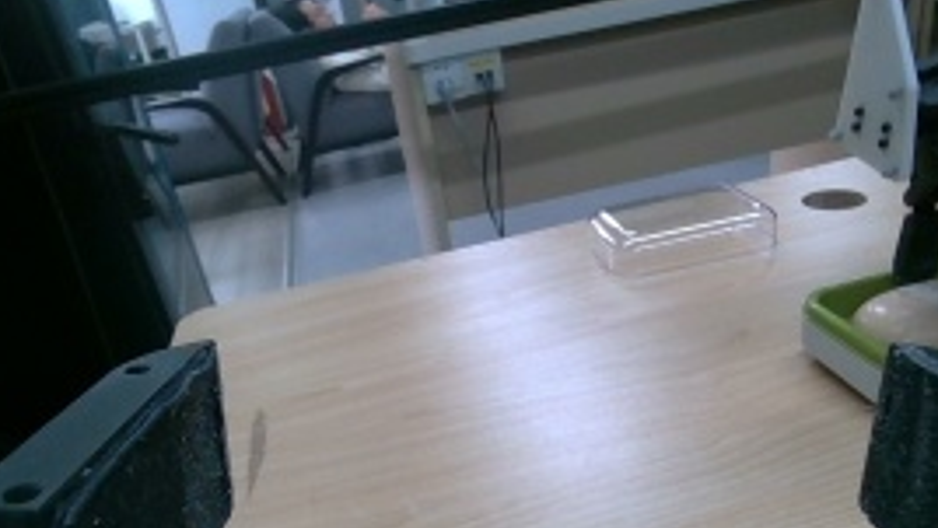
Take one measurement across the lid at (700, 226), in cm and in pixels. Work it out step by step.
Actual size ≈ 13.5 cm
Edge pixels: (592, 248), (771, 213)
Size in pixels = √((771 - 592)² + (248 - 213)²) = 182 px
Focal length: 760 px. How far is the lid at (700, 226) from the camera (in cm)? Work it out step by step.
Distance = focal length · actual size / size in pixels = 760 · 13.5 / 182 = 56.4 cm
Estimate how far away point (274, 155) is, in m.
3.48
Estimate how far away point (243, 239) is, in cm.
291.5
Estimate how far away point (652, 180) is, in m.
1.66
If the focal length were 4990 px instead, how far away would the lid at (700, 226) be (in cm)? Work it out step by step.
Distance = focal length · actual size / size in pixels = 4990 · 13.5 / 182 = 370.1 cm
